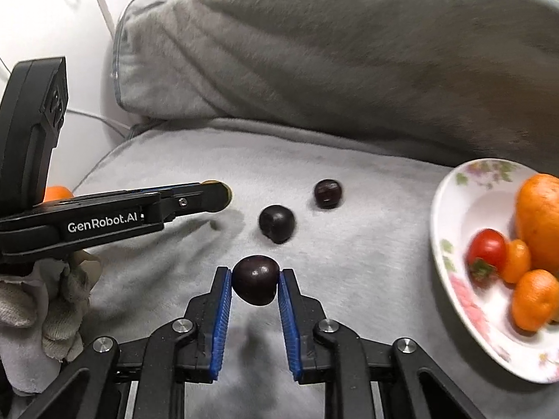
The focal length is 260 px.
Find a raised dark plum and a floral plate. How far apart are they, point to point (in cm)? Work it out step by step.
Raised dark plum: pixel (255, 279), depth ≈ 11.9 cm
Floral plate: pixel (457, 213), depth ≈ 13.9 cm
Difference in the image plane ≈ 14.3 cm
Depth difference = 13.9 − 11.9 = 2.0 cm
Distance = √(difference in the image plane² + depth difference²) = √(14.3² + 2.0²) = 14.4 cm
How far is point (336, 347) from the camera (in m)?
0.066
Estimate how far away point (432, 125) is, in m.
0.179
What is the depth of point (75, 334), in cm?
14.0
